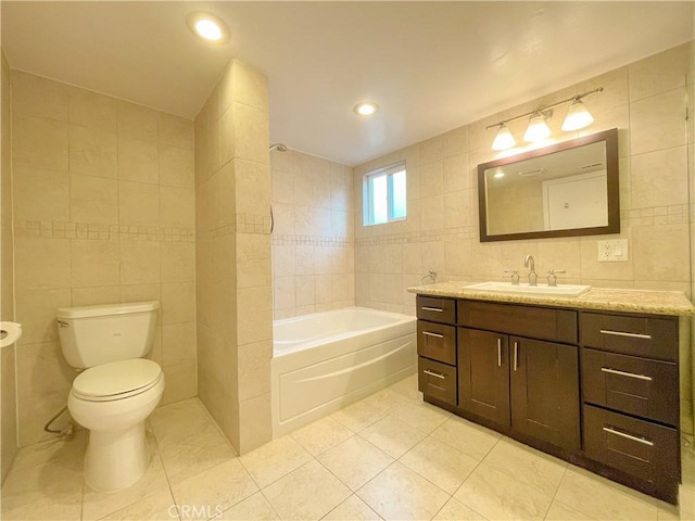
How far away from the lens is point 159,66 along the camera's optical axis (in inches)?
61.9

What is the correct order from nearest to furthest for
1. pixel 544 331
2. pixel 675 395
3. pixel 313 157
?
pixel 675 395, pixel 544 331, pixel 313 157

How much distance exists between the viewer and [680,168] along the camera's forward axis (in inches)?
58.2

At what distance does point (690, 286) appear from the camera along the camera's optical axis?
1.45 m

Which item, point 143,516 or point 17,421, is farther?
point 17,421

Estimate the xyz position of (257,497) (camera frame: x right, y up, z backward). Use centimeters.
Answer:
(-39, -104, -124)

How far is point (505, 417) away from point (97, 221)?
8.96ft

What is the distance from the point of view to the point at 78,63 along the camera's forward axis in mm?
1541

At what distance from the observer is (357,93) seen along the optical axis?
187 cm

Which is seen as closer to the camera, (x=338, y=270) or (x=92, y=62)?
(x=92, y=62)

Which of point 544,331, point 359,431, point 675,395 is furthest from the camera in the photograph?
point 359,431

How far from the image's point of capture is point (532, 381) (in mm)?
1474

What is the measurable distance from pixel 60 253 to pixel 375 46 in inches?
84.9

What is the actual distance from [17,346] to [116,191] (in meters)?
1.03

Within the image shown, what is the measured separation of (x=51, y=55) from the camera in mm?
1480

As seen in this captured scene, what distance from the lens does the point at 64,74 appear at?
1.63 meters

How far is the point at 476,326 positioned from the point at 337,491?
1113mm

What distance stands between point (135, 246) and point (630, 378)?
2.82 m

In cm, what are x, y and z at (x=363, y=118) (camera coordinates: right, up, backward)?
(12, 110, -220)

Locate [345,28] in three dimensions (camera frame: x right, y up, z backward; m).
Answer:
(-0.01, 1.10, -1.34)

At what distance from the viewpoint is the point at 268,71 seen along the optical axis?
1.62m

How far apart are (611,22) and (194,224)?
8.78 ft

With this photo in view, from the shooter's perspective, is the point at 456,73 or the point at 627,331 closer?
the point at 627,331
